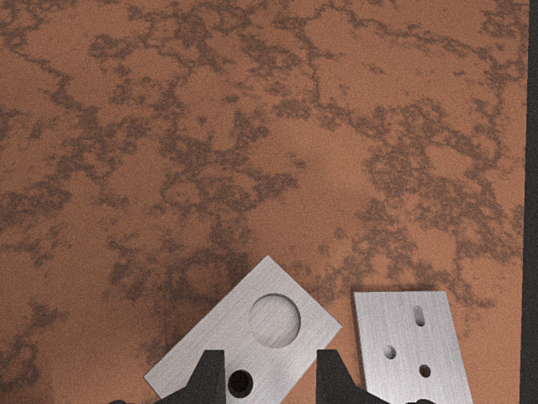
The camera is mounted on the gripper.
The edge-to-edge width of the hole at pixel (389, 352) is 8 mm.
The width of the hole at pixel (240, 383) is 11 mm.
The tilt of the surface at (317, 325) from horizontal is 0 degrees.
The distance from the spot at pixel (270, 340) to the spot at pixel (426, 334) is 108 mm.
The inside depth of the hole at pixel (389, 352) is 6 mm.
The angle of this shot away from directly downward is 26 degrees.
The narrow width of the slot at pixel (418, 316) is 6 mm.
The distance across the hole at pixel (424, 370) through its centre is 7 mm.
